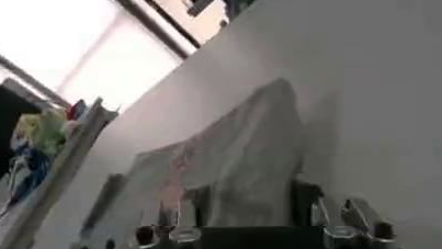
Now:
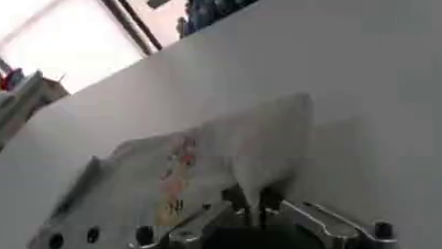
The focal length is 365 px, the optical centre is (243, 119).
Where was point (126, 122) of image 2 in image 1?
[193, 108]
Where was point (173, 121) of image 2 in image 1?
[243, 90]
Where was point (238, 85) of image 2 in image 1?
[306, 36]
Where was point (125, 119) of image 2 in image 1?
[191, 105]
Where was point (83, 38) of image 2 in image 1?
[133, 65]
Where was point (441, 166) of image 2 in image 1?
out of view
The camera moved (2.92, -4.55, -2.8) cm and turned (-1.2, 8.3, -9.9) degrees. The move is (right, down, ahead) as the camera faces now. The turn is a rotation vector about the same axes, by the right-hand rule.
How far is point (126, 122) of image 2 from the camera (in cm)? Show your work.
Match in image 1: (193, 108)
Lens distortion: small
With the camera's turn undone = (193, 108) rotated by (1.2, -8.3, 9.9) degrees = (141, 87)
Shift in y = 87 - 122 = -35 px
Pixels from centre = 87 - 119 = -32 px
Depth = (focal length · move down - pixels from centre · move ahead) / shift = (365 · (-4.55) - (-32) · (-2.8)) / (-35) = (-1660.75 - 89.6) / (-35) = -1750.35 / (-35) = 50.0 cm
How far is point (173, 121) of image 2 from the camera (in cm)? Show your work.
Match in image 1: (243, 90)
Lens distortion: small
With the camera's turn undone = (243, 90) rotated by (1.2, -8.3, 9.9) degrees = (196, 78)
Shift in y = 78 - 121 = -43 px
Pixels from centre = 78 - 119 = -41 px
Depth = (focal length · move down - pixels from centre · move ahead) / shift = (365 · (-4.55) - (-41) · (-2.8)) / (-43) = (-1660.75 - 114.8) / (-43) = -1775.55 / (-43) = 41.3 cm
